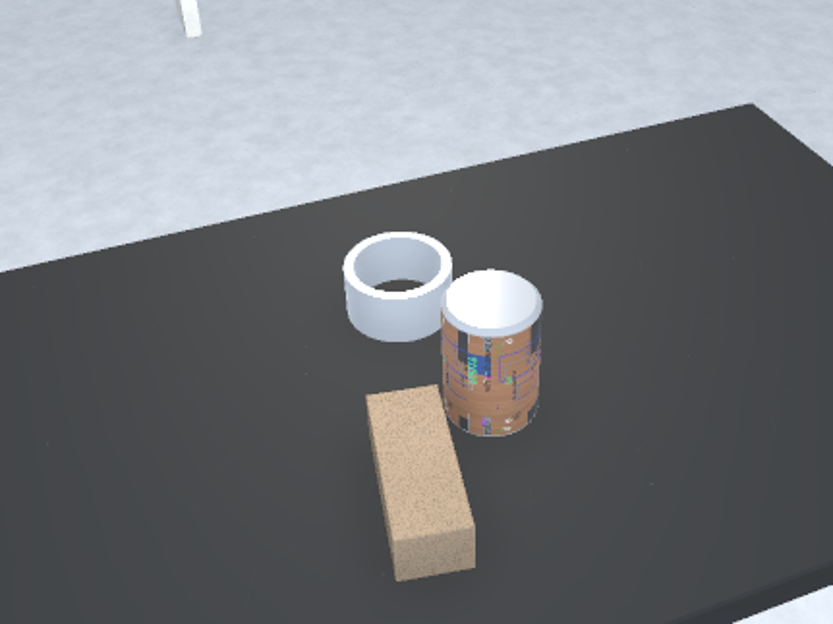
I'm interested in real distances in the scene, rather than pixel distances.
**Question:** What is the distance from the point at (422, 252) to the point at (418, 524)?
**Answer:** roughly 301 mm

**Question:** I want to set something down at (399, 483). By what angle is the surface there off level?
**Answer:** roughly 0°

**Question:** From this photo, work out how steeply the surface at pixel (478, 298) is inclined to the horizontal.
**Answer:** roughly 0°

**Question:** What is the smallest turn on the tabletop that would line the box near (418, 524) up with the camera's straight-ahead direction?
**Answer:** roughly 8°

